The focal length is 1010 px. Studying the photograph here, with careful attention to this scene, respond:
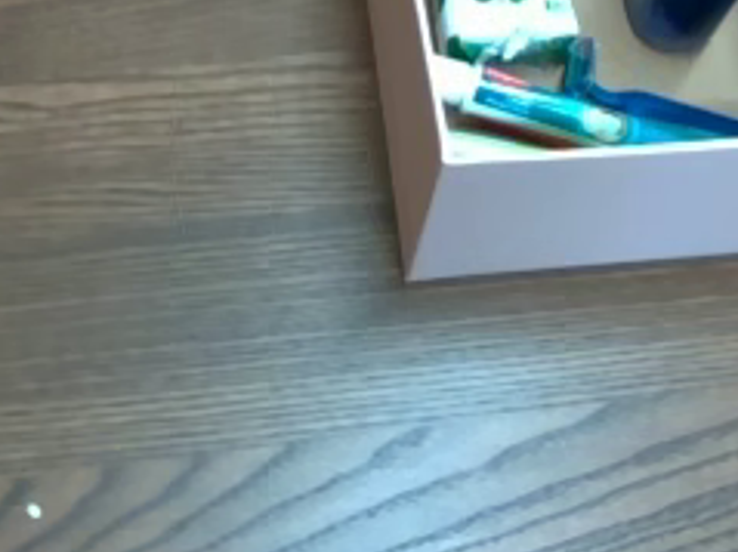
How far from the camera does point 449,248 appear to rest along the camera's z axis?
0.363m

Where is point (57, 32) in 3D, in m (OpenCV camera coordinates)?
(-0.133, -0.104, 0.421)

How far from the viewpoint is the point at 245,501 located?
35.7 cm

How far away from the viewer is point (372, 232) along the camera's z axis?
397mm

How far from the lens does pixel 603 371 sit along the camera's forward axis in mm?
383

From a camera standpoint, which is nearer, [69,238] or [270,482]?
[270,482]

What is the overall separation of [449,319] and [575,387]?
2.10 inches

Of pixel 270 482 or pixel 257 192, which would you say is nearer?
pixel 270 482

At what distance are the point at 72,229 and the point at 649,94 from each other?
24.2 cm

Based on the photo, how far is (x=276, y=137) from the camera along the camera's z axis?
40.9cm

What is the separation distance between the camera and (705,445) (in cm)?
37.5

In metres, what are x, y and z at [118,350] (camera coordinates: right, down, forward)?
(-0.092, 0.027, 0.373)

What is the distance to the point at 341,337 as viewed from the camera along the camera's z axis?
14.97 inches

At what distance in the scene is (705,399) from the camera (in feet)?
1.251

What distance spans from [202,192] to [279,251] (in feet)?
0.131

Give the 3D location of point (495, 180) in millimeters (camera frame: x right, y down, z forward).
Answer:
(39, -30, 310)

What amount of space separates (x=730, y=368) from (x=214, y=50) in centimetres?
24.5

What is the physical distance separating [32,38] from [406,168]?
0.575 ft

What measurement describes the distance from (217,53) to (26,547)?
0.208 meters

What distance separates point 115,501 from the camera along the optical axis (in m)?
0.353

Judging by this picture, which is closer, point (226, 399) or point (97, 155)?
point (226, 399)
